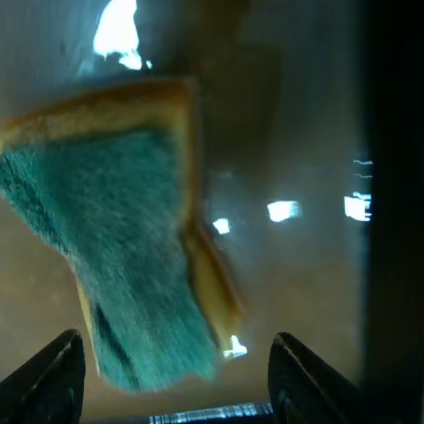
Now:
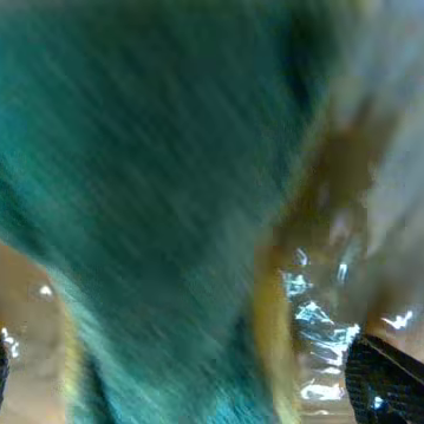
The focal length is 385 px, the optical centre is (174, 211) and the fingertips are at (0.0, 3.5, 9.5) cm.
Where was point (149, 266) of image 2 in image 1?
[110, 243]
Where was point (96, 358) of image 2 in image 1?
[99, 305]
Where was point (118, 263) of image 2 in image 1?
[96, 243]
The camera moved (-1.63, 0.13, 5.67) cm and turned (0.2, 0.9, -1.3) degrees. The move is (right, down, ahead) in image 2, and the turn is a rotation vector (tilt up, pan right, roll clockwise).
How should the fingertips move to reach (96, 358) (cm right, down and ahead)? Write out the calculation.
In image 1: (99, 305)
Lens distortion: small
Without the rotation = (99, 305) rotated by (-0.2, -0.9, 1.3) degrees = (90, 305)
Shift in y = 305 − 358 = -53 px
Pixels from centre = 305 − 211 = 94 px
Depth = (focal length × move down − pixels from centre × move ahead) / shift = (385 × 0.13 − 94 × 5.67) / (-53) = (50.05 − 532.98) / (-53) = -482.93 / (-53) = 9.1 cm
Right of the camera = (x − centre x) × depth / focal length = (96 − 174) × 9.1 / 385 = -1.8 cm
Down from the camera = (y − centre y) × depth / focal length = (358 − 211) × 9.1 / 385 = 3.5 cm
Offset = (right, down, depth) − fingertips = (-1.8, 3.5, 9.1) − (0.0, 3.5, 9.5) = (-1.8, 0.0, -0.4) cm
Would the fingertips close on that exact spot? yes
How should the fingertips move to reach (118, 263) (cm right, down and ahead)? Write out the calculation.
In image 1: (96, 243)
Lens distortion: small, but the point shifts too little to triangulate reliably
Depth ≈ 7.7 cm
Right of the camera = (x − centre x) × depth / focal length = (118 − 174) × 7.7 / 385 = -1.1 cm
Down from the camera = (y − centre y) × depth / focal length = (263 − 211) × 7.7 / 385 = 1.0 cm
Offset = (right, down, depth) − fingertips = (-1.1, 1.0, 7.7) − (0.0, 3.5, 9.5) = (-1.1, -2.5, -1.8) cm
Would the fingertips close on that exact spot? no
